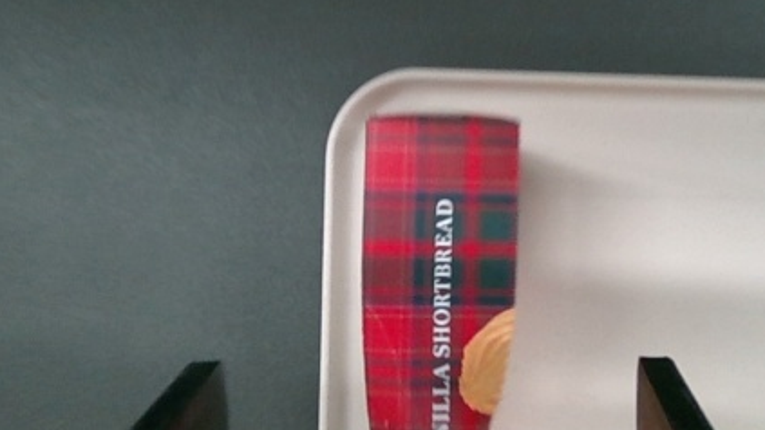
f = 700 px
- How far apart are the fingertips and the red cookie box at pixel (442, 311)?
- The gap is 15 mm.
